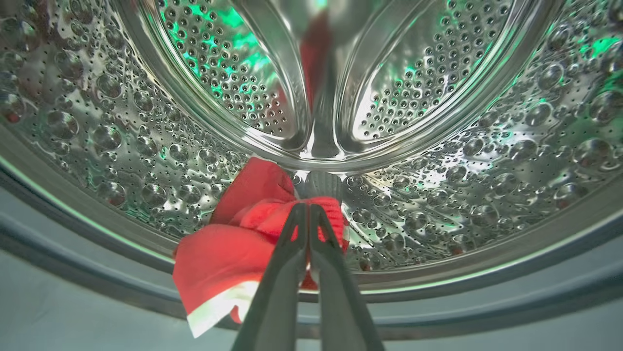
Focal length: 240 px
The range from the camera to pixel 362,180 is 34.2 centimetres.
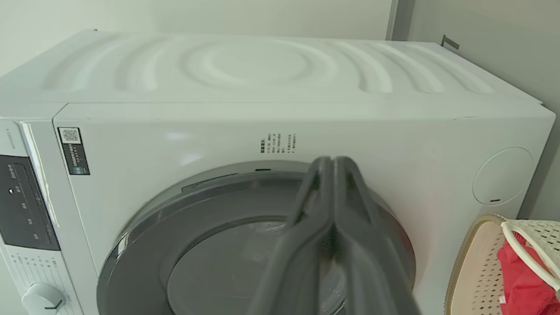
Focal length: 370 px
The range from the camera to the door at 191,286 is 57.2 centimetres.
